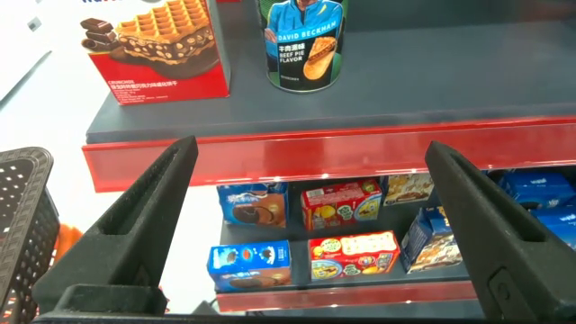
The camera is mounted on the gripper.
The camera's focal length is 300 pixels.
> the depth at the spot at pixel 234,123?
23 centimeters.
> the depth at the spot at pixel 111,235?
8 centimeters.
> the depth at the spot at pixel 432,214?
45 centimeters.
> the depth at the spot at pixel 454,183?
10 centimeters.
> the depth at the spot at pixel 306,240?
56 centimeters.
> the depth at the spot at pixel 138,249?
8 centimeters.
